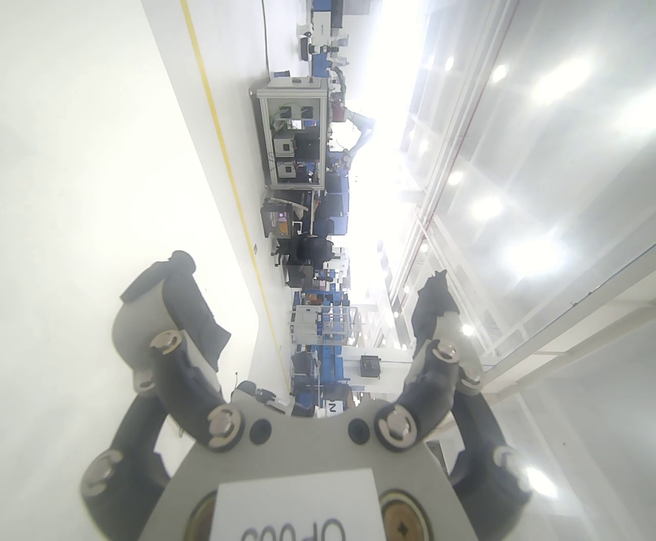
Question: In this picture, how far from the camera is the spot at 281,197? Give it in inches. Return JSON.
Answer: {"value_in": 141.7}

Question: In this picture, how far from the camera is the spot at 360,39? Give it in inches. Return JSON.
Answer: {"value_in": 240.7}

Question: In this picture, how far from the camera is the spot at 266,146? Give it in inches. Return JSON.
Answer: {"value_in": 123.4}

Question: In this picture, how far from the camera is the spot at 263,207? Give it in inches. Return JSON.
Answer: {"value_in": 128.9}

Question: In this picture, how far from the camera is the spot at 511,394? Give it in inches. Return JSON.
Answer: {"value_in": 191.9}

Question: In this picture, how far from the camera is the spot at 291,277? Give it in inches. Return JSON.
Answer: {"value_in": 203.3}

